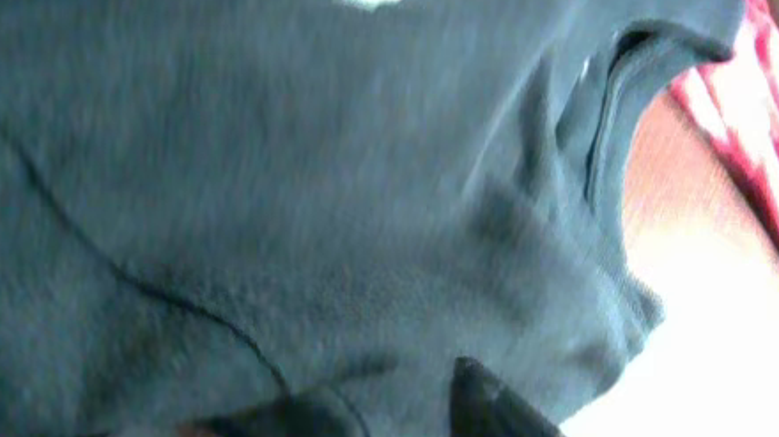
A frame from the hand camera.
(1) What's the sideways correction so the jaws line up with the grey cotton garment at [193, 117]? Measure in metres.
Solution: For the grey cotton garment at [193, 117]: 0.020 metres left.
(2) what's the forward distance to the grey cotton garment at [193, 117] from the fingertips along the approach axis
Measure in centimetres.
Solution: Close to 2.4 centimetres.
